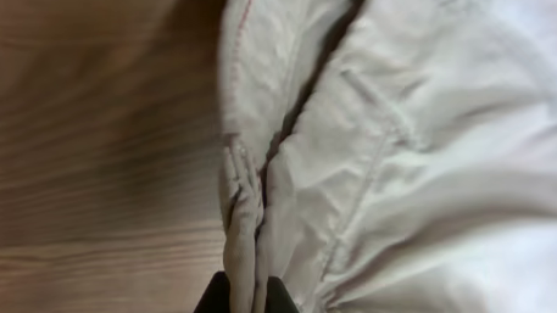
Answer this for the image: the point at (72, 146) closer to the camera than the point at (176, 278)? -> Yes.
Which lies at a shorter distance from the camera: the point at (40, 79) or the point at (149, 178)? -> The point at (40, 79).
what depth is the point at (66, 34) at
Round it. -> 21 centimetres.
